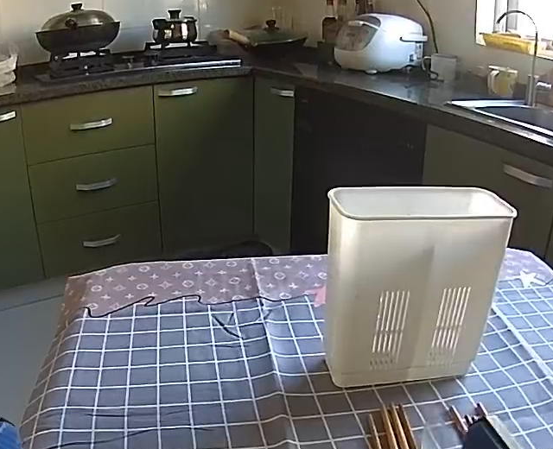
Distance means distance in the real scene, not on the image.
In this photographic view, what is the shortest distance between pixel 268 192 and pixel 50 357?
5.417 ft

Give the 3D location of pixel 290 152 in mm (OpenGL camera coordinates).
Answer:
(51, 255, -1872)

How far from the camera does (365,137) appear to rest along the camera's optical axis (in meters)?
1.511

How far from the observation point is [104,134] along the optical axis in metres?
1.772

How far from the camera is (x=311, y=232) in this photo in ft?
6.171

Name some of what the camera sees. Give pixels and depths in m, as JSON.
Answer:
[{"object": "white slotted utensil holder", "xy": [420, 286], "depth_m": 0.400}]

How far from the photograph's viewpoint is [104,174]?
6.006 feet

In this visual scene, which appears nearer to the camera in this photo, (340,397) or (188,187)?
(340,397)

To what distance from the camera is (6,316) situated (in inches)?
69.35

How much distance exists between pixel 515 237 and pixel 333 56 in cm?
119.4

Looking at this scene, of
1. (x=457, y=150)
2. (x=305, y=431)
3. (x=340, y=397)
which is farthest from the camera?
(x=457, y=150)

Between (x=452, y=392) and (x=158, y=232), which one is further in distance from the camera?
(x=158, y=232)

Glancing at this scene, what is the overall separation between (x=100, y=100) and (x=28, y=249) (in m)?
0.595

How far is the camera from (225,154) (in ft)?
6.751

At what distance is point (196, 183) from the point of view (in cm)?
204.1

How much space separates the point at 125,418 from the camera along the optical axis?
0.392 m

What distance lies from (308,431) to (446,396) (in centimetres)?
12.9

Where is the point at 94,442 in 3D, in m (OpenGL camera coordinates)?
(-0.138, -0.165, -0.364)
